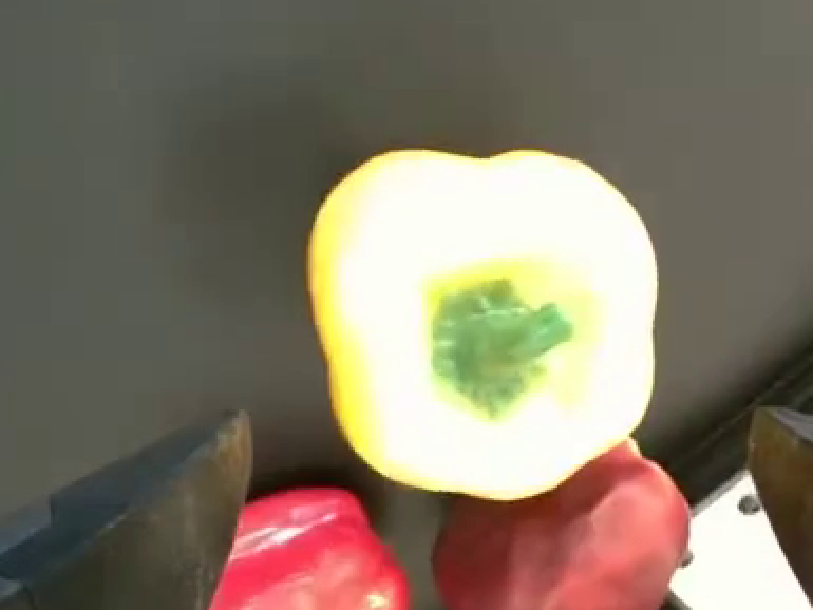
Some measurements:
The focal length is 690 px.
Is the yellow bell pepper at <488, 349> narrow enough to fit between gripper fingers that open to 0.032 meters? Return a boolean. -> False
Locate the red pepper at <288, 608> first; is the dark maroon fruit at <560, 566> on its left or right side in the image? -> Right
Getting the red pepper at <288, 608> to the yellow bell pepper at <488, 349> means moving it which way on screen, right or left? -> Right
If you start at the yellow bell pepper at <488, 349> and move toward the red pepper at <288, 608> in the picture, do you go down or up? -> Down
